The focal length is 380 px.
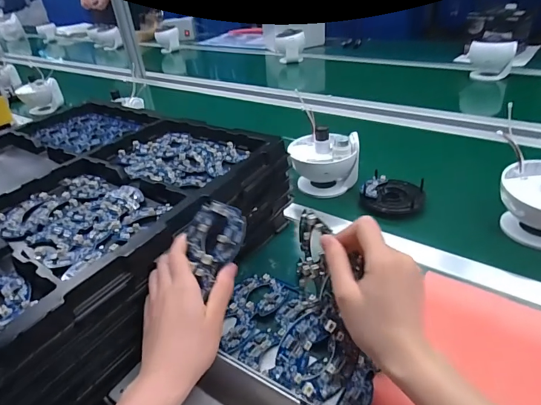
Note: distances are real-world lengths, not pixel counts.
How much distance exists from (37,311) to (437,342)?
41.9cm

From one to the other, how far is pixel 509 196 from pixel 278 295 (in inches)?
13.71

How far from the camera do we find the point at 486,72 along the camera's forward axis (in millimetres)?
1140

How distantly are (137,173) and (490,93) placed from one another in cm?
110.9

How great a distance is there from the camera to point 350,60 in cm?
167.5

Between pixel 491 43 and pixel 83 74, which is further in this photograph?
pixel 83 74

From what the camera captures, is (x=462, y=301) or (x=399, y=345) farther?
(x=462, y=301)

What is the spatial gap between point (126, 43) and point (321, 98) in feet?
2.57

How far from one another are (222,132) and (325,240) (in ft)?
1.08

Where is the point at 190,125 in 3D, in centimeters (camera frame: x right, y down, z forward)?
(-13.5, -13.0, 64.0)

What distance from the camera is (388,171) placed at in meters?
1.02

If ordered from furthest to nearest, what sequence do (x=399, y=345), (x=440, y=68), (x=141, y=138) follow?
(x=440, y=68) > (x=141, y=138) > (x=399, y=345)

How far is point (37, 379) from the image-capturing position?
32.8 centimetres

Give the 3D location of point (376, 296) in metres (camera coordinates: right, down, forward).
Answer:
(0.083, 0.074, 0.298)

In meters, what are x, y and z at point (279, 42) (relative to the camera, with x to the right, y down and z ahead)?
(0.033, -0.611, 1.446)

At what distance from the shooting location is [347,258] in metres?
0.33

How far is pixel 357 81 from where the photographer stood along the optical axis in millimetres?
1673

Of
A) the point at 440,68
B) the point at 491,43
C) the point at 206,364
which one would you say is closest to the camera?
the point at 206,364

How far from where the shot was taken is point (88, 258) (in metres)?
0.40

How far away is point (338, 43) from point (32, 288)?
1.64 metres

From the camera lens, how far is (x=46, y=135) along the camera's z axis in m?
0.69

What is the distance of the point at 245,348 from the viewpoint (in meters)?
0.40

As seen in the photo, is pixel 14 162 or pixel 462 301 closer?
pixel 462 301
